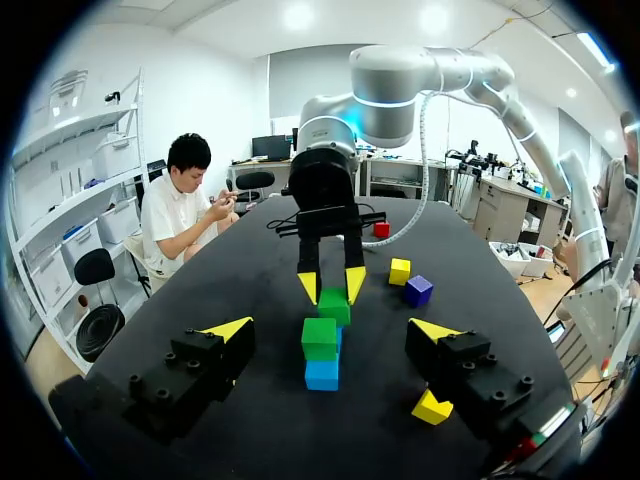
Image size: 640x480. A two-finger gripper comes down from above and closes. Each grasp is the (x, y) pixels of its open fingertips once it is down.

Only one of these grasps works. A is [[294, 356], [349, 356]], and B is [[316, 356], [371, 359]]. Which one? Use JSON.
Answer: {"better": "A", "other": "finger_hits_object"}

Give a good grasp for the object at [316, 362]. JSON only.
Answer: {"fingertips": [[295, 356], [349, 357]]}

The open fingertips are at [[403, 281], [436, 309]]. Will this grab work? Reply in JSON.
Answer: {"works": false, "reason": "blocked"}

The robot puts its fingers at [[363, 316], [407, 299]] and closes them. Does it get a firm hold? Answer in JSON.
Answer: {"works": false, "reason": "finger_hits_object"}

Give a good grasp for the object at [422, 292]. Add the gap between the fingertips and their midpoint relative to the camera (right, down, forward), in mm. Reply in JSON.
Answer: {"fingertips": [[394, 303], [435, 289]], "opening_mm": 78, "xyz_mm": [128, 76, 285]}

